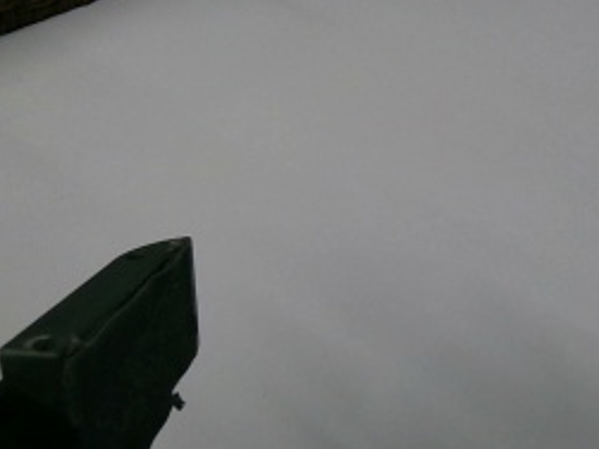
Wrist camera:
### Say the depth of pixel (46, 268). A rough figure will do. Write numbers in words.
Twenty-two centimetres

### Which one is farther, camera-wise: pixel (320, 206) or pixel (573, 244)?
Pixel (320, 206)

### Pixel (461, 103) is it farther from camera than pixel (122, 287)?
Yes

